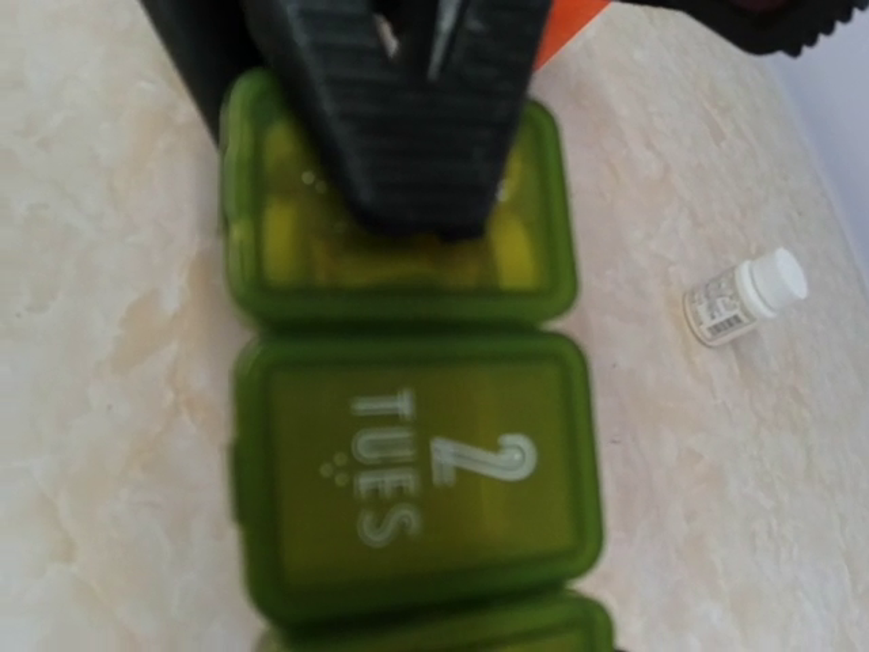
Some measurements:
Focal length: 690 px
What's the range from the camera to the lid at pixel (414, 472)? 2.7 in from the camera.
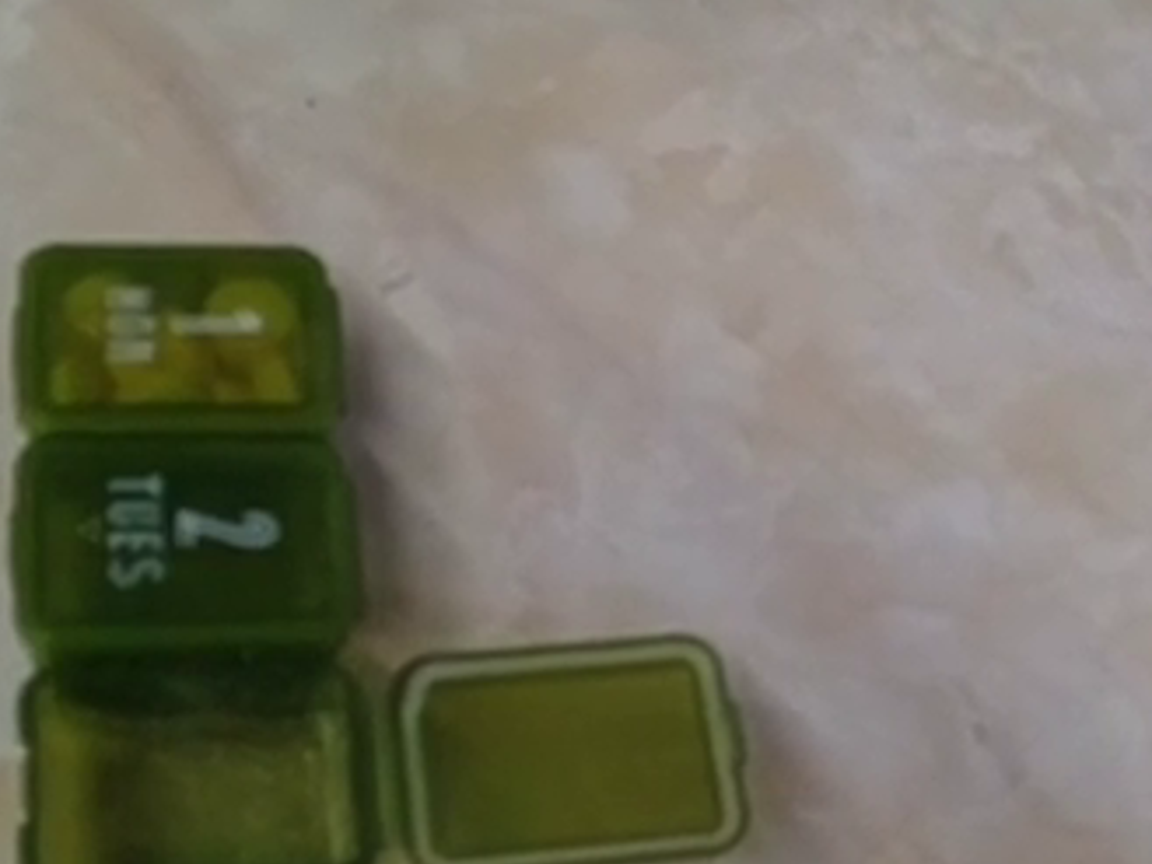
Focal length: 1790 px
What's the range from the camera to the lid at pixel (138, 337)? 8.5 in from the camera.
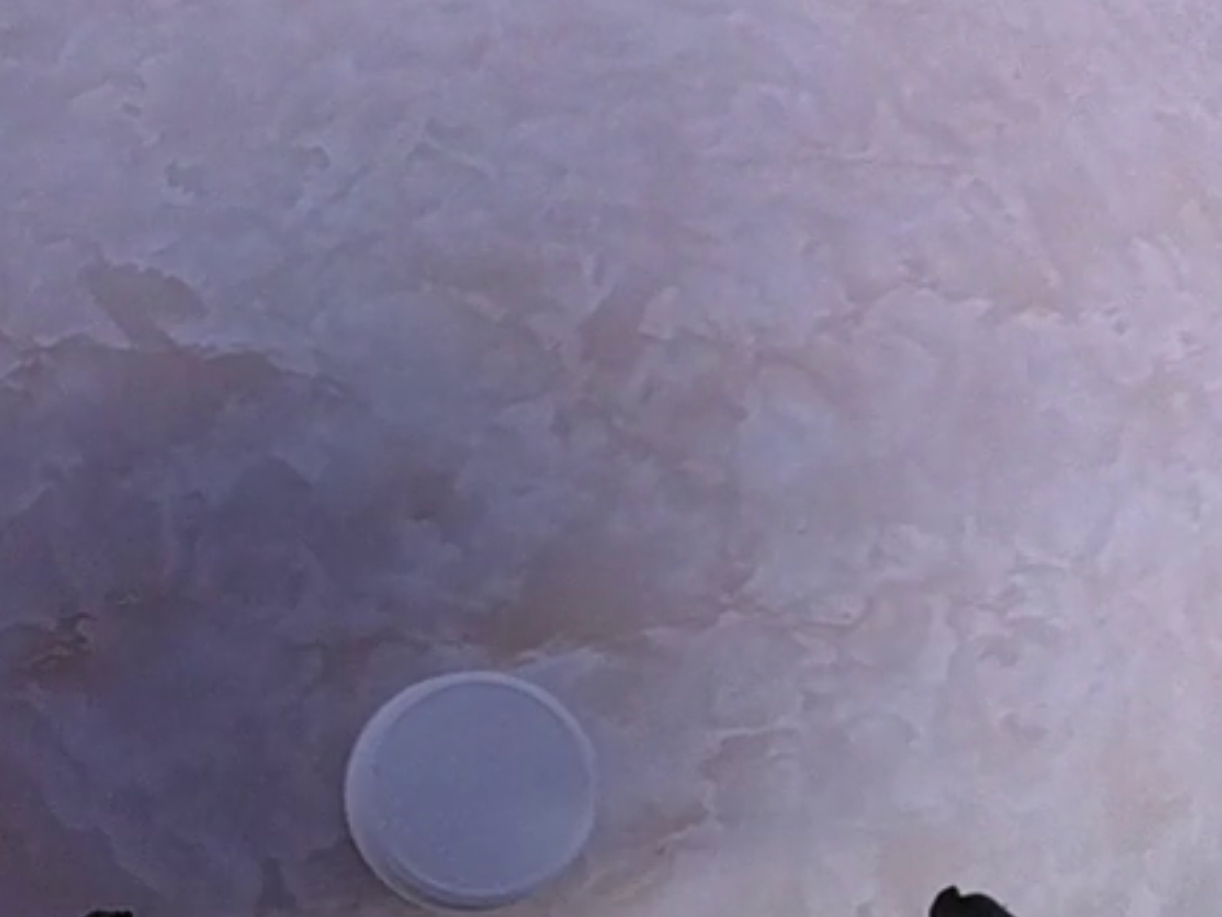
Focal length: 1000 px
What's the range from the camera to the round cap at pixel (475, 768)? 4.5 in from the camera.
